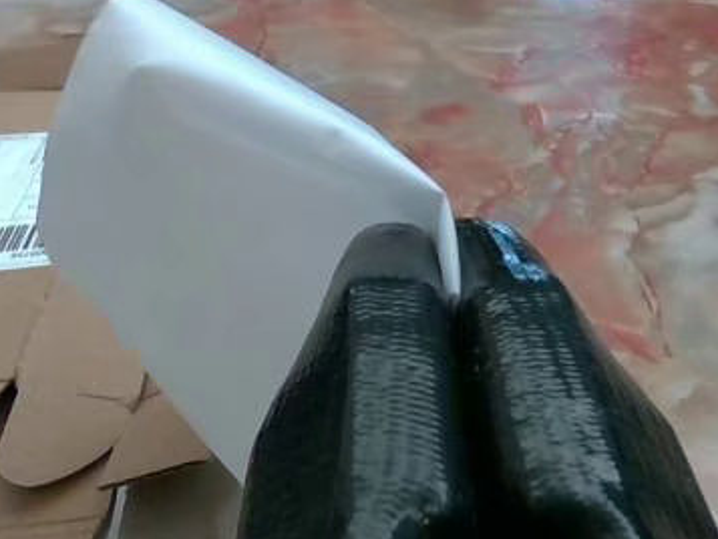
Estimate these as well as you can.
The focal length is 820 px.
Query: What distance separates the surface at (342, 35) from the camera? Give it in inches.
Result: 18.3
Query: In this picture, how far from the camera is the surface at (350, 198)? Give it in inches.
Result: 4.0
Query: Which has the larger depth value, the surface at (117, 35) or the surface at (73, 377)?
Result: surface at (73, 377)
